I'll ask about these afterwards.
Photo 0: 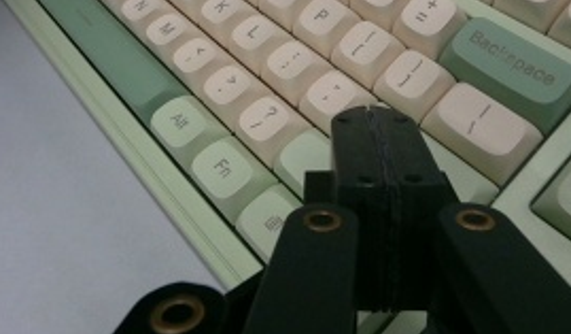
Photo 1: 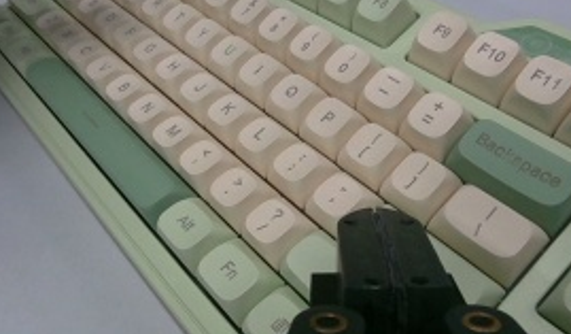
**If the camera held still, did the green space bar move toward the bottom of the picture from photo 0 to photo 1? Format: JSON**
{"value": "yes"}

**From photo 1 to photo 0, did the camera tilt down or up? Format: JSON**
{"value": "down"}

